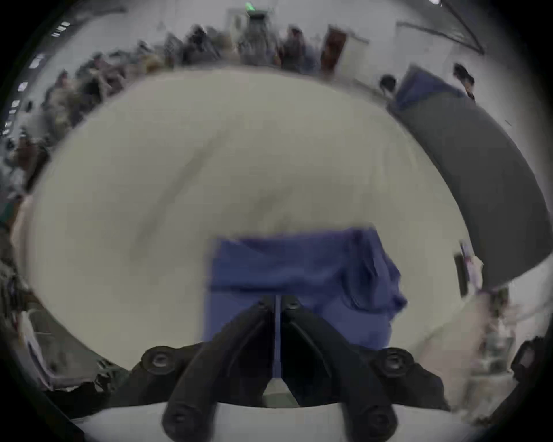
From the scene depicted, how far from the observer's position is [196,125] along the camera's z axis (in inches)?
21.41

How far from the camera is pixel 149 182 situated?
449 millimetres

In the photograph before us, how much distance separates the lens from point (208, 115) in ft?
1.86
